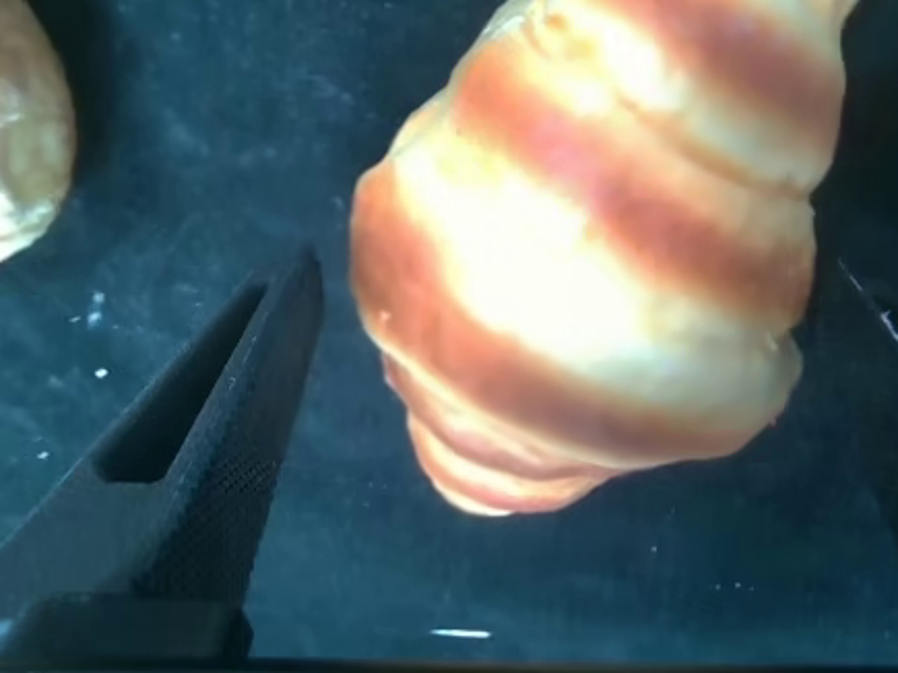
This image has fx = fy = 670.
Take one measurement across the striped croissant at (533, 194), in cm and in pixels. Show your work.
Real span ≈ 7.0 cm
Edge pixels: (378, 165), (814, 248)
Span in pixels = √((814 − 378)² + (248 − 165)²) = 444 px
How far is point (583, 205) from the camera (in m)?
0.09
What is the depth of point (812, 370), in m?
0.15
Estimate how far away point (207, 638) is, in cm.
6.3
